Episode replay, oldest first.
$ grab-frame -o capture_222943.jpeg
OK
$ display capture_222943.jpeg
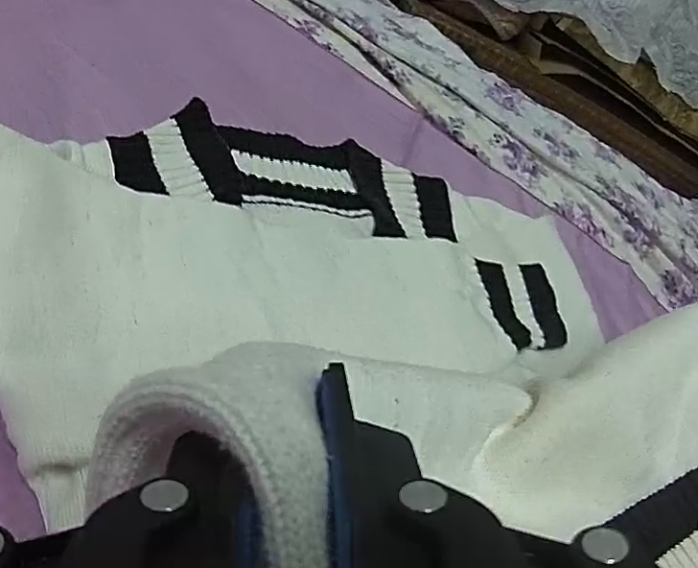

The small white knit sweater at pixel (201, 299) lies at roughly 24.7 cm from the camera.
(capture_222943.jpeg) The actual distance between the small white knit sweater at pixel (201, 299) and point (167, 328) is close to 2.2 cm.
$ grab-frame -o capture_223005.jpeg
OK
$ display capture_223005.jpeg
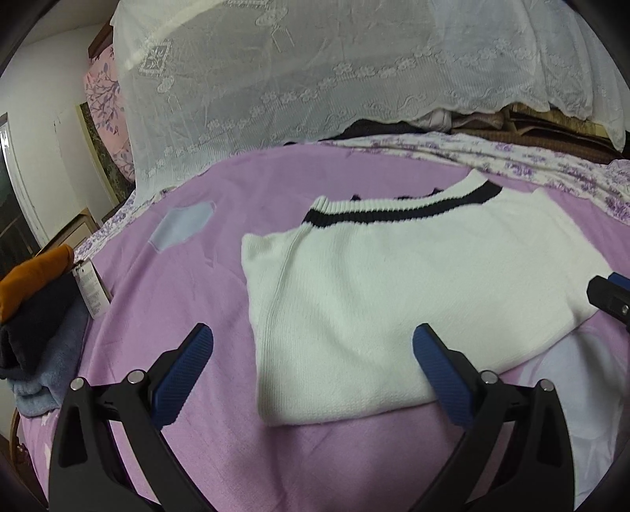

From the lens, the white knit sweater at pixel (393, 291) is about 17.7 cm away.
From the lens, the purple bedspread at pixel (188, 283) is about 25.8 cm away.
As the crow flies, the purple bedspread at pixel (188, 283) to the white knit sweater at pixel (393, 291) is 22.3 cm.
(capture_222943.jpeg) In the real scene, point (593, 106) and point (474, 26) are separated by 21.3 cm, point to point.
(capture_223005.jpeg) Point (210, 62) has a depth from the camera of 52.7 cm.
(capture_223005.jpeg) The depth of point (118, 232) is 56.0 cm.
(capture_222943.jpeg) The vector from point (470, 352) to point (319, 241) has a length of 10.2 cm.
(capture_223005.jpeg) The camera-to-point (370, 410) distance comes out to 11.9 cm.
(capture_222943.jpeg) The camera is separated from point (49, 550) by 7.2 cm.
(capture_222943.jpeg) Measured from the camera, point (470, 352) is 31.5 cm away.
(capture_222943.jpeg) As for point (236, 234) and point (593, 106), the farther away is point (593, 106).
